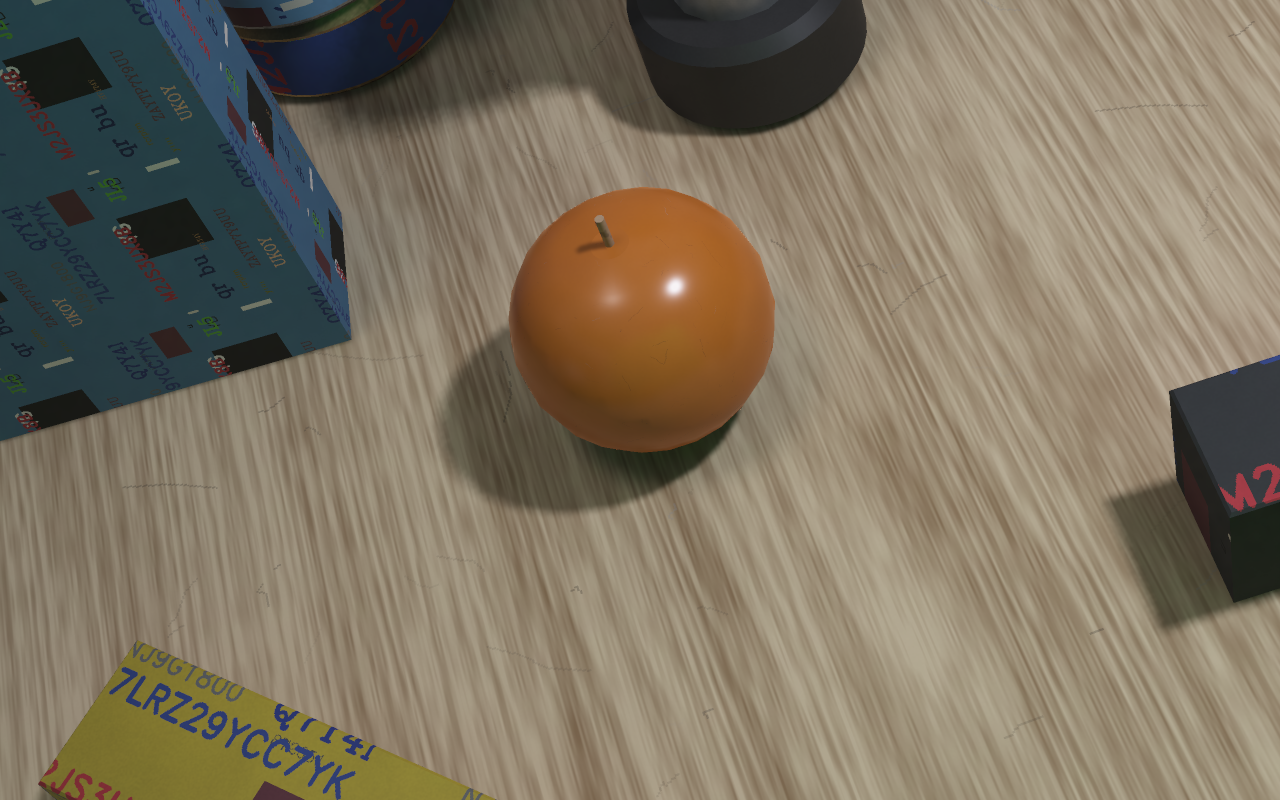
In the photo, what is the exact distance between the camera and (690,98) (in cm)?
61.8

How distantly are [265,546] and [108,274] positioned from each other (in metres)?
0.09

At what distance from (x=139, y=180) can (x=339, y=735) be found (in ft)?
0.54

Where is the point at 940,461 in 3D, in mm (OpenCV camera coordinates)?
(79, 16, 541)

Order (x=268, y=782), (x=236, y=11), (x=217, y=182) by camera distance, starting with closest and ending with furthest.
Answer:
(x=268, y=782) → (x=217, y=182) → (x=236, y=11)

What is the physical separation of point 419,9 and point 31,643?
0.24m

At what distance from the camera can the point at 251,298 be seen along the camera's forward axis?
0.60 metres

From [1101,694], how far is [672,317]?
0.459ft

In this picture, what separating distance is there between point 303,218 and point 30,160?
0.09 m

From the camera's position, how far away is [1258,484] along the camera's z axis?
46.6 cm

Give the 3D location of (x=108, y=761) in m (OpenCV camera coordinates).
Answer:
(-0.132, 0.089, 0.506)

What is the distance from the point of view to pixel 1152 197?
0.57m

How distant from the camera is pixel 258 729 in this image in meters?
0.50

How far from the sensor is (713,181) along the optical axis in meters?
0.62

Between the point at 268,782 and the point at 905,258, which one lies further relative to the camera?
the point at 905,258

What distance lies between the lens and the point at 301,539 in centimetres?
58.0

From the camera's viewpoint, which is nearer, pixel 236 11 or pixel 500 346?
pixel 500 346

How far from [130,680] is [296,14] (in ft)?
0.76

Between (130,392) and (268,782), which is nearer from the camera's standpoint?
(268,782)

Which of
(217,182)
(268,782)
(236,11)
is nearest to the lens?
(268,782)

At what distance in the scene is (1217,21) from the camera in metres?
0.60

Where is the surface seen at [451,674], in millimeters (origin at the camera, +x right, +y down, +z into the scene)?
(-50, 73, 542)

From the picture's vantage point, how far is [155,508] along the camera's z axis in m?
0.60
